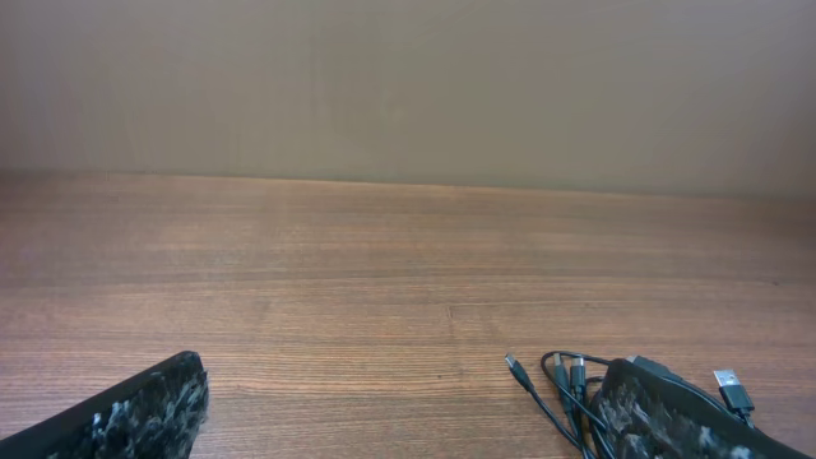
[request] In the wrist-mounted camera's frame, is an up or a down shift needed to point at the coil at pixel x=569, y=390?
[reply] Down
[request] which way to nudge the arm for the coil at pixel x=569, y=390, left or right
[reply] Right
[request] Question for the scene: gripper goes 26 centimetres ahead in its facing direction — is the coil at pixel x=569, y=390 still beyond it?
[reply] No
